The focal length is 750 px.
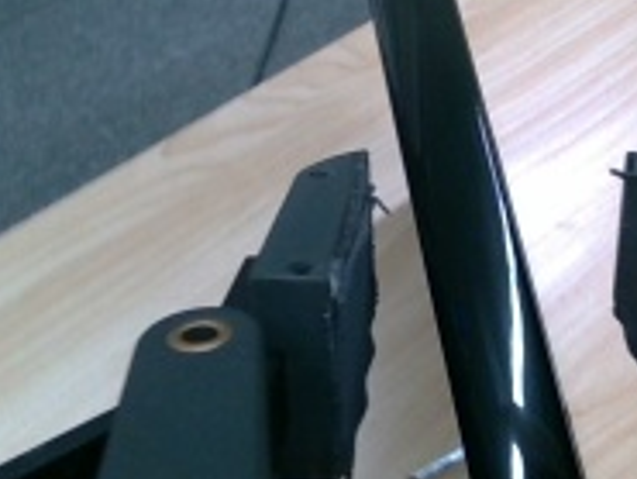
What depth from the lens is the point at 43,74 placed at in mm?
1196

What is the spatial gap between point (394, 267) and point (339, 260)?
315mm

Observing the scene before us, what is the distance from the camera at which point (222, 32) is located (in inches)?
48.35

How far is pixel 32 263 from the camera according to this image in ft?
1.316

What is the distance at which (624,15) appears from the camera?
454 millimetres

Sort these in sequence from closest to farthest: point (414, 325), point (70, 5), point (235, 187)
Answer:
point (414, 325) < point (235, 187) < point (70, 5)

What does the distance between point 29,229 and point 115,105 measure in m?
0.811

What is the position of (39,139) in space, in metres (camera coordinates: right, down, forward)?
(-0.403, -0.148, 1.156)

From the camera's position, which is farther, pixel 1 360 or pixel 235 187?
pixel 235 187

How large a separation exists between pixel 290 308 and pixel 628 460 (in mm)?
333

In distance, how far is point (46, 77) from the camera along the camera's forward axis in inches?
47.03

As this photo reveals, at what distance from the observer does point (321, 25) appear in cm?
123.6

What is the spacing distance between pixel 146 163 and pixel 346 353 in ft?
1.164

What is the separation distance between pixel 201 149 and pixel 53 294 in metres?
0.106

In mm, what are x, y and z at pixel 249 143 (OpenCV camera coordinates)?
(-37, -54, 425)

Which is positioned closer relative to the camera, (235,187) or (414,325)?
(414,325)

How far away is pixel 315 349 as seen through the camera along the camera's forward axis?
3.11 inches

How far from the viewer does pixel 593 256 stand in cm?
39.4

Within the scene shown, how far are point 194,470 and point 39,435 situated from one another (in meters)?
0.339

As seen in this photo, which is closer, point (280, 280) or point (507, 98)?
point (280, 280)

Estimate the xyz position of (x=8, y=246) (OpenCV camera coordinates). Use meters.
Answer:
(-0.155, 0.003, 0.405)

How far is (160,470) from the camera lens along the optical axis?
0.060 metres

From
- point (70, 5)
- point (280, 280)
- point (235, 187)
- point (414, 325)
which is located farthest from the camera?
point (70, 5)
